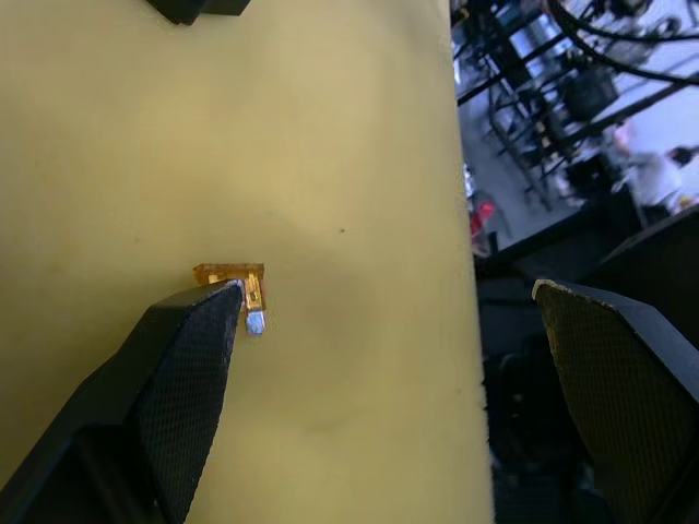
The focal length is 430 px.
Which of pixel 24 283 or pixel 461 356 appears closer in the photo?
pixel 24 283

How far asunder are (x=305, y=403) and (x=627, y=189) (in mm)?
472

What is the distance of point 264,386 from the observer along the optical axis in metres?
0.102

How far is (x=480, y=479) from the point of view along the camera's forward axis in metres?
0.152

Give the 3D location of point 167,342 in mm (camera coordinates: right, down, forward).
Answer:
(-28, 13, 66)

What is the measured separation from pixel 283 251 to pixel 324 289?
0.018m

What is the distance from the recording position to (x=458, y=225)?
22.0 cm

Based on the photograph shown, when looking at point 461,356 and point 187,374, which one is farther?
point 461,356

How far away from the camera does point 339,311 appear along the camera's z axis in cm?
13.1

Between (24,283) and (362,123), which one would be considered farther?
(362,123)

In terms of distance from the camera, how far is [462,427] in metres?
0.157

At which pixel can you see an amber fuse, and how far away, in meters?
(232, 274), 0.107 meters

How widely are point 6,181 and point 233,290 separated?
47 millimetres

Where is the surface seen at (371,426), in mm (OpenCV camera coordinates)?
(6, 48, 123)

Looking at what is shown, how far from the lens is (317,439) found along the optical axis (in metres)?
0.108

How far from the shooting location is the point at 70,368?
75mm

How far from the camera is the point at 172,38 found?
4.83 inches

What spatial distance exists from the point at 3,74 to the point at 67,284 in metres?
0.046
